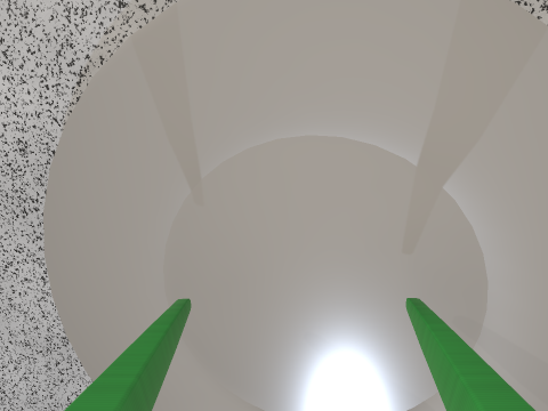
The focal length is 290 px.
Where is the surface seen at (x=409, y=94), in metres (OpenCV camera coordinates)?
(0.049, -0.040, 0.103)

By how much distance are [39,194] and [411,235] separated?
0.187m

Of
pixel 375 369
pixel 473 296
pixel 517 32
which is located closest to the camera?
pixel 517 32

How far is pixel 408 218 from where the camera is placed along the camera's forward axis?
120 mm

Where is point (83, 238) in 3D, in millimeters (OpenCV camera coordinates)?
(-91, 16, 149)

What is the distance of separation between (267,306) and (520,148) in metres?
0.125

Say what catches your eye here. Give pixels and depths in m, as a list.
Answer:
- plate (357, 206): 0.123 m

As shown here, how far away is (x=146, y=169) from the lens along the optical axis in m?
0.135

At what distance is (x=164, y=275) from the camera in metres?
0.155

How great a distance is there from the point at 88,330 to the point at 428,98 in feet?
0.642

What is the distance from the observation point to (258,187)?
5.17 inches

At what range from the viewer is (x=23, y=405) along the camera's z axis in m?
0.214

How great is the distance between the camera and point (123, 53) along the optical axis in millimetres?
119

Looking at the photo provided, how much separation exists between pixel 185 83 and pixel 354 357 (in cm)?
14.7

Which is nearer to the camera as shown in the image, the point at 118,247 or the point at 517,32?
the point at 517,32

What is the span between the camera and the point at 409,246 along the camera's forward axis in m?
0.123

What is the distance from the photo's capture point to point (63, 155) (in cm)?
13.7

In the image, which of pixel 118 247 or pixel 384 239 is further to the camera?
pixel 118 247
